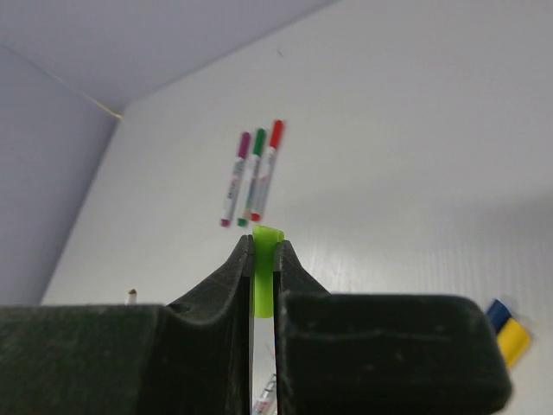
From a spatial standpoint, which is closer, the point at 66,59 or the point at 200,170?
the point at 200,170

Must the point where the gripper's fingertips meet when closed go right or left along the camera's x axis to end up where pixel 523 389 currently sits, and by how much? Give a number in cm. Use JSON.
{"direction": "right", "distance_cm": 15.3}

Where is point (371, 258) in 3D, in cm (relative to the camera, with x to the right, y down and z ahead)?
(7.9, 4.8, 30.4)

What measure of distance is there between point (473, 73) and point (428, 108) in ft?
0.169

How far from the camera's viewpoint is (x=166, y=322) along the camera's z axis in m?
0.042

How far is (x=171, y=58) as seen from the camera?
2.166 ft

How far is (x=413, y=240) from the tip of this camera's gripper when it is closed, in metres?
0.181

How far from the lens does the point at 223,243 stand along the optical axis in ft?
1.385

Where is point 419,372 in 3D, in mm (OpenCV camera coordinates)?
(12, 15, 30)

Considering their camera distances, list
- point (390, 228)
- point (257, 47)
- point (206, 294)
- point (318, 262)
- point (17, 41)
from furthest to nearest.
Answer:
point (17, 41) > point (257, 47) > point (318, 262) > point (390, 228) > point (206, 294)

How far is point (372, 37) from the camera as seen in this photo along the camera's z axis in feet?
1.403

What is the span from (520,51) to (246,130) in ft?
1.086

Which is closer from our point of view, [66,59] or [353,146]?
[353,146]

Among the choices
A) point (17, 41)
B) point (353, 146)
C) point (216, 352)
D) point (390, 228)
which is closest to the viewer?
point (216, 352)

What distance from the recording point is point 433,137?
1.052 feet

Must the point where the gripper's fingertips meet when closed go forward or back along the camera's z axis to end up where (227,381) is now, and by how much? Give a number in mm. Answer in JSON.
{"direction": "back", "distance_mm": 75}

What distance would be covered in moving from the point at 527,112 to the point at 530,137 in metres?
0.024

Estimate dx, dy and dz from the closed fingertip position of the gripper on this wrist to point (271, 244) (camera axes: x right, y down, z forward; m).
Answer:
(-0.002, -0.001, -0.009)

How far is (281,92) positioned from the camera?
1.600 feet

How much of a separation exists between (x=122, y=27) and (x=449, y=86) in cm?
56.9

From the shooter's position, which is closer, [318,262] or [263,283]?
[263,283]

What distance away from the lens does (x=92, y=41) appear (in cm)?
64.4

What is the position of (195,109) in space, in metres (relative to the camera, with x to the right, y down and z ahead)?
(-0.158, -0.173, 0.612)

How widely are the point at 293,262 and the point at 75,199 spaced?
801mm

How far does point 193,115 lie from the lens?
1.990 feet

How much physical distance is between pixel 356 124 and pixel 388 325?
37.2cm

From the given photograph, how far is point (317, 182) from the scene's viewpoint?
0.378 meters
